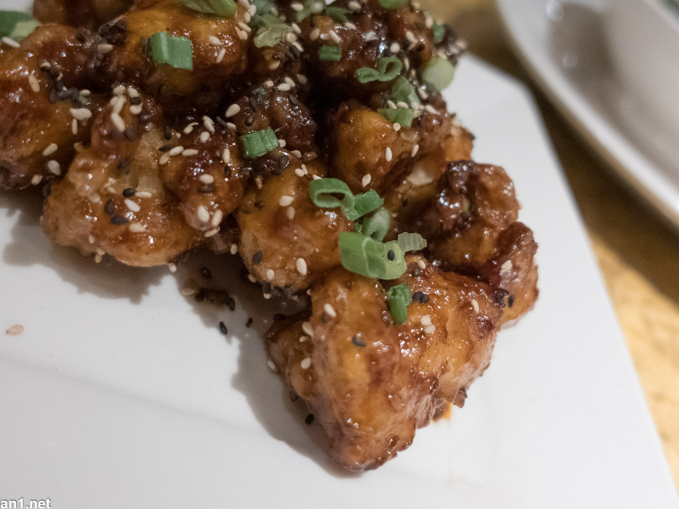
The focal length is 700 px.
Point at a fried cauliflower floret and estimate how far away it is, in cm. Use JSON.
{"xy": [384, 357], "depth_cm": 13.7}
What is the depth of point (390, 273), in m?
0.14
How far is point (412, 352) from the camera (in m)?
0.14
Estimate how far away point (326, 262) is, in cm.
14.8
